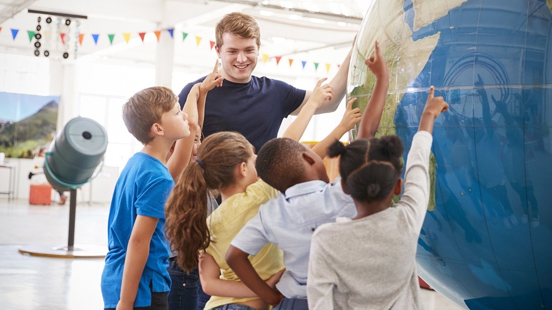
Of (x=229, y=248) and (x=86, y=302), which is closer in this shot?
(x=229, y=248)

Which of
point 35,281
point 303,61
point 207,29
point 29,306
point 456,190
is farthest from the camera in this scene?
point 303,61

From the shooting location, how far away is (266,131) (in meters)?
2.61

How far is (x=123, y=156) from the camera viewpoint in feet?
58.0

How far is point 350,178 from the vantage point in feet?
4.90

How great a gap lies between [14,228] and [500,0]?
9.37 m

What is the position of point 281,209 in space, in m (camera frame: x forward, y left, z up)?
(1.68, -0.02, -0.15)

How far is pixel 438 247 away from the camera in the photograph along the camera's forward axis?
81.2 inches

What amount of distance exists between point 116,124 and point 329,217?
1658 cm

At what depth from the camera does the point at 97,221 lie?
1177 cm

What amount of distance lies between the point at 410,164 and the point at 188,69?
55.6ft

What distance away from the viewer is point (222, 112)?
2.59 metres

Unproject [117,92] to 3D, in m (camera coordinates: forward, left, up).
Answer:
(17.34, 4.42, 1.76)

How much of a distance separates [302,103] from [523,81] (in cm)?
116

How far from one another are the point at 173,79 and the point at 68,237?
1080cm

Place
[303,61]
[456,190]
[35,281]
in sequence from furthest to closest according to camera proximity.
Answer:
1. [303,61]
2. [35,281]
3. [456,190]

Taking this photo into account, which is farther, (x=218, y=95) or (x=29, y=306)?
(x=29, y=306)

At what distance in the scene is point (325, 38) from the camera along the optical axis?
1272cm

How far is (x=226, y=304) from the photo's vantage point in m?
1.81

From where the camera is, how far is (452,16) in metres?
1.91

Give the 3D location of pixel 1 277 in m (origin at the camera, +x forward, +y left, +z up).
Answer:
(5.90, 2.61, -1.17)

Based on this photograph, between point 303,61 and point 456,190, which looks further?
point 303,61

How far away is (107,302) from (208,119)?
84cm
